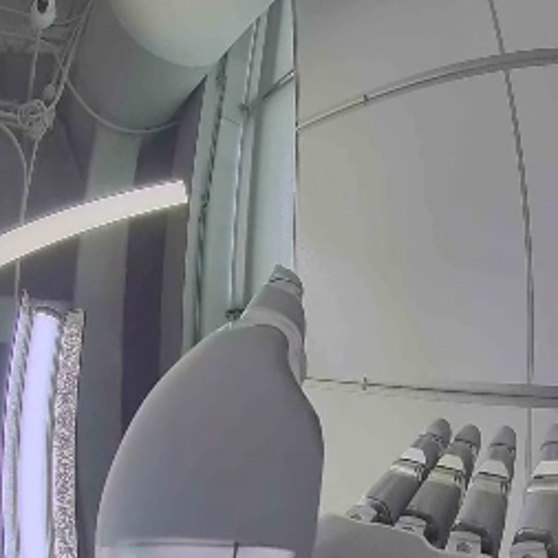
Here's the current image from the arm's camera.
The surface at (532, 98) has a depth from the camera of twenty-three inches.
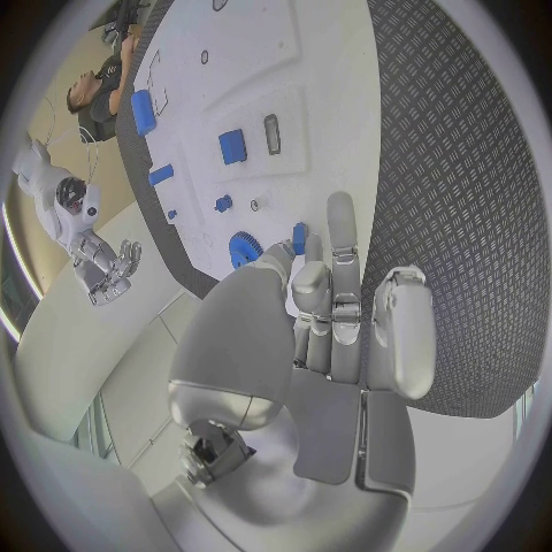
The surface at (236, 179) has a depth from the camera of six inches.
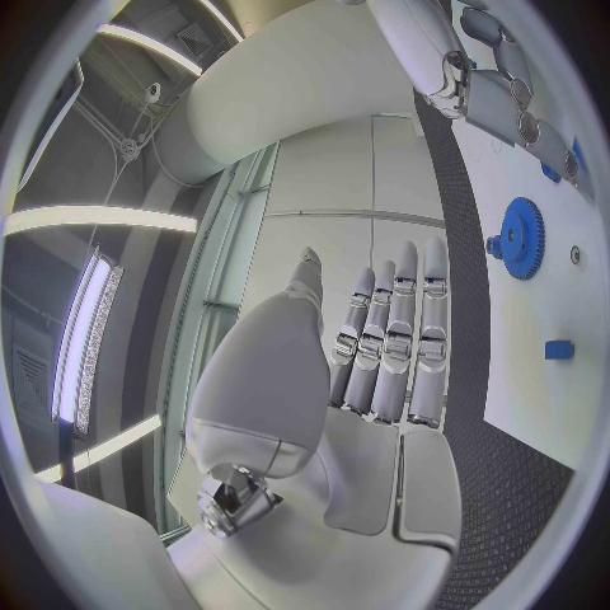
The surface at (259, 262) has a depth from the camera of forty-four inches.
